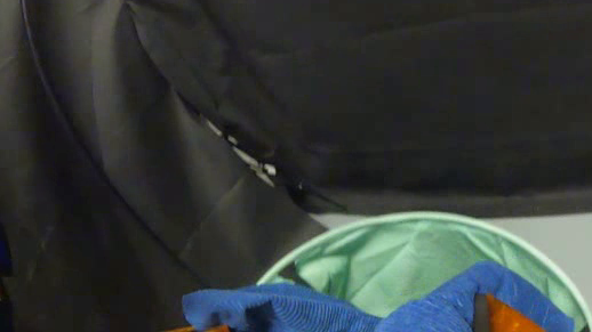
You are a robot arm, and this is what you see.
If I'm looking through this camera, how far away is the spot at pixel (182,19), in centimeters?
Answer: 88.4cm
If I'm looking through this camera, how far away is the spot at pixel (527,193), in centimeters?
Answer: 78.9cm
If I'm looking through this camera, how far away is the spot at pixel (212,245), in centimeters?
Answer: 98.1cm
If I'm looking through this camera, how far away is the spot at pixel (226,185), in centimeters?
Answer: 100.9cm
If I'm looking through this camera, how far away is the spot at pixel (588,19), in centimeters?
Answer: 45.4cm
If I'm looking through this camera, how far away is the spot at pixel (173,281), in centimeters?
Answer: 80.4cm
